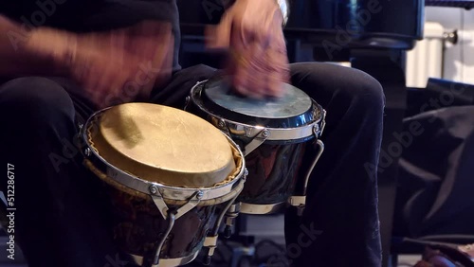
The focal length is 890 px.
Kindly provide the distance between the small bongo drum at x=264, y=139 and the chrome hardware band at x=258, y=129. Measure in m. ~0.019 m
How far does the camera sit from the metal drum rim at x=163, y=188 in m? The depth is 1.092 m.
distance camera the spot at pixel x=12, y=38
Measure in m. About 1.131 m from the camera.
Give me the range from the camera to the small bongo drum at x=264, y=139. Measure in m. 1.227 m or so.
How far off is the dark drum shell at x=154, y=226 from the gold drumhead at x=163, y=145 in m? Looks like 0.107 m.
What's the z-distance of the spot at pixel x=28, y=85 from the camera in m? It's about 1.115 m away.
